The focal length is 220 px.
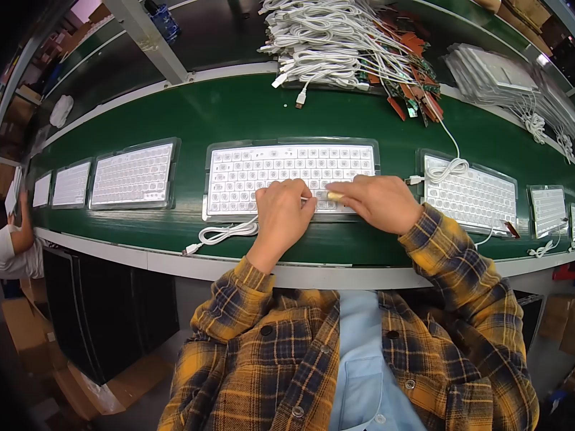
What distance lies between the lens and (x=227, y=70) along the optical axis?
1.426 ft

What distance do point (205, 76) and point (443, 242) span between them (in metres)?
0.595

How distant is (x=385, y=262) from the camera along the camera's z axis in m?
0.385

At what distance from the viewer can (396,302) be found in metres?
0.311

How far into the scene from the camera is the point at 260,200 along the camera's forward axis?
34.7 cm

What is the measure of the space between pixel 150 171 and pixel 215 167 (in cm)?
16.9

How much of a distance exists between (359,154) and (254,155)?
0.192 m

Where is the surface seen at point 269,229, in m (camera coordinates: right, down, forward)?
(-0.025, 0.019, 0.305)

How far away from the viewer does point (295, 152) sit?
0.389m

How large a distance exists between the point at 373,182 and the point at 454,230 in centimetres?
14.1

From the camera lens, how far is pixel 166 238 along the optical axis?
0.398m

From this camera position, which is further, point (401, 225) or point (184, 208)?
point (184, 208)

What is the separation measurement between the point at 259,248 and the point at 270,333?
4.60 inches

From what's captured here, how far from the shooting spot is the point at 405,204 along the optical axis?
0.840 feet

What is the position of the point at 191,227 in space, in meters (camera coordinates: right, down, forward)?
(-0.186, 0.022, 0.401)

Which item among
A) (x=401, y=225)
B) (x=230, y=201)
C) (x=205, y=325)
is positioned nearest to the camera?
(x=401, y=225)

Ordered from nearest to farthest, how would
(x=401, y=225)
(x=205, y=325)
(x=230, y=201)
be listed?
(x=401, y=225)
(x=205, y=325)
(x=230, y=201)

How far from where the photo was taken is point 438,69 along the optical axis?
392mm

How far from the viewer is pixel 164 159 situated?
42.1cm

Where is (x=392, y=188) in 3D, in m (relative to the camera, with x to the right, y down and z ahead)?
(0.136, -0.036, 0.267)

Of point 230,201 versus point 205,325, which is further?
point 230,201

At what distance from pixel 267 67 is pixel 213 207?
334mm
